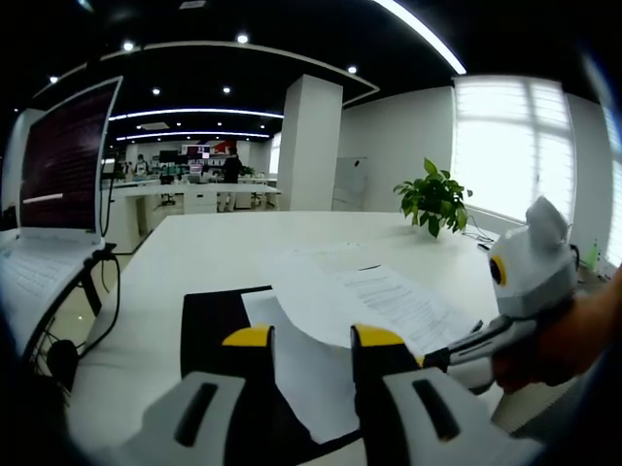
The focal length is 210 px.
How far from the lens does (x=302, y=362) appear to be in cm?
21.8

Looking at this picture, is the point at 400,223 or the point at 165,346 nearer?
the point at 165,346

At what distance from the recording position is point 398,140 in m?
2.795

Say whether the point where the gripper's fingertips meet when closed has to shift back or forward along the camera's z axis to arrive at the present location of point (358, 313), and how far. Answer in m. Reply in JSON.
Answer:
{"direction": "forward", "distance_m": 0.200}

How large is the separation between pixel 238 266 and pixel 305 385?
335 millimetres

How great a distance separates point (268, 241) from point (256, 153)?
6.771 m

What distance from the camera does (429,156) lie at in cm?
237.9

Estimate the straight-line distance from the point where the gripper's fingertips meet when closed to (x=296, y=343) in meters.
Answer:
0.167

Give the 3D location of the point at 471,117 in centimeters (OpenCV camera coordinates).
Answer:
(200.4, -145.4, 168.9)

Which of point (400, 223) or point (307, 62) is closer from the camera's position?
point (400, 223)

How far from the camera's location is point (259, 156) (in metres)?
6.526

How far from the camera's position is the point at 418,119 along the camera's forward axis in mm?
2430

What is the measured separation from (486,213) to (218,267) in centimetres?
258.2

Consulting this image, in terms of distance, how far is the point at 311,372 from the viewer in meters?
0.204

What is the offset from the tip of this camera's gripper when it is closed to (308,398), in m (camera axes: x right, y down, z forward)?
(-0.009, 0.120, 0.051)

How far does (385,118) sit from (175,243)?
3.579 metres

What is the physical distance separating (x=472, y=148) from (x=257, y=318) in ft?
9.200

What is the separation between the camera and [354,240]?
2.463 feet

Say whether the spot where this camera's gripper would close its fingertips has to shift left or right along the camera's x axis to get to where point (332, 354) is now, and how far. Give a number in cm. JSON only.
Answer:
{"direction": "right", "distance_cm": 2.2}

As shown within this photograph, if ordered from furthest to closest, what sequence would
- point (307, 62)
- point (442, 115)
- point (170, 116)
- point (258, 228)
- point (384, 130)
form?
point (170, 116), point (384, 130), point (307, 62), point (442, 115), point (258, 228)

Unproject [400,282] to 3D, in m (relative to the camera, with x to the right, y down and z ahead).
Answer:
(0.202, 0.114, 0.434)

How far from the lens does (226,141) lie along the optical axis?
6224 millimetres

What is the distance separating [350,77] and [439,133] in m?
1.612

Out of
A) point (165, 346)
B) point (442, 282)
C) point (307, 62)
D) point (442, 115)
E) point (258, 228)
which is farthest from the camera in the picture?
point (307, 62)

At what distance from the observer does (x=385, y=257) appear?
0.598m

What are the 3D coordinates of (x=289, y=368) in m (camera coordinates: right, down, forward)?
(-0.029, 0.164, 0.207)

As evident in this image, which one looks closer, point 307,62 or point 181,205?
point 307,62
